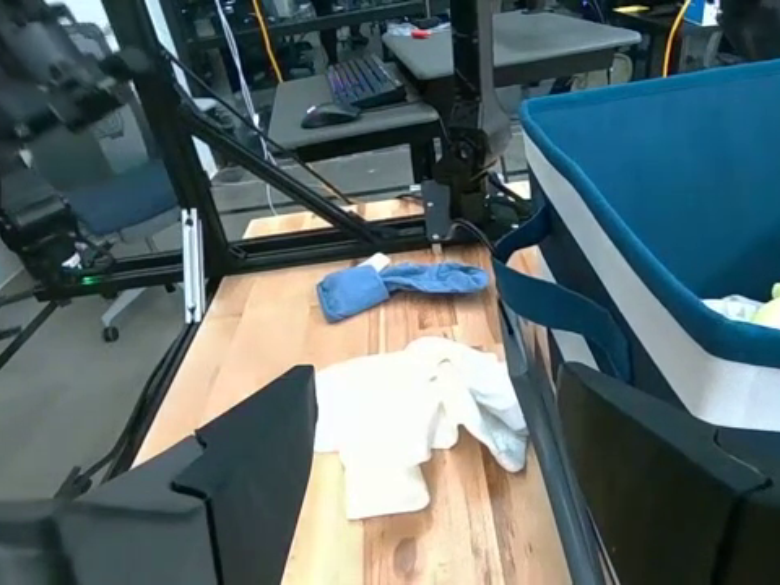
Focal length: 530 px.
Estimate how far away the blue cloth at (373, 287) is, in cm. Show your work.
Actual span ≈ 20.2 cm
Edges: (318, 300), (474, 266)
Span in pixels = √((474 - 318)² + (300 - 266)²) = 160 px
Depth = focal length · actual span / span in pixels = 530 · 20.2 / 160 = 66.9 cm
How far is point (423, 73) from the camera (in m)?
1.187
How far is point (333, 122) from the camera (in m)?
1.222
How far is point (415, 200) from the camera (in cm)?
91.3
